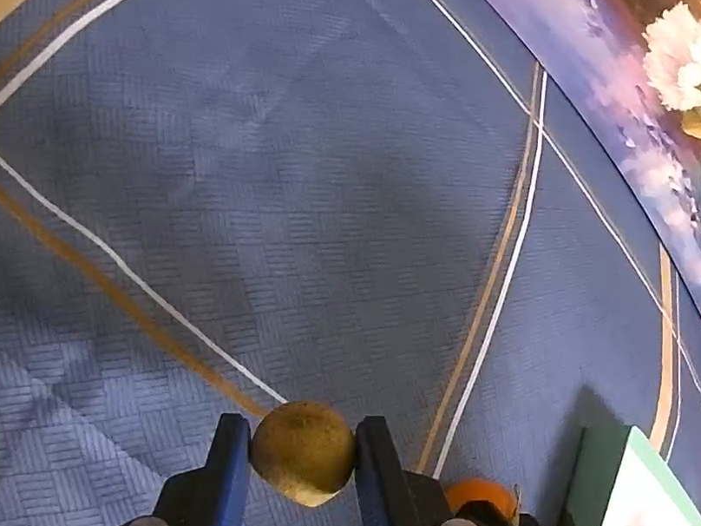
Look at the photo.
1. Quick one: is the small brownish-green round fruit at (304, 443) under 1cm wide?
no
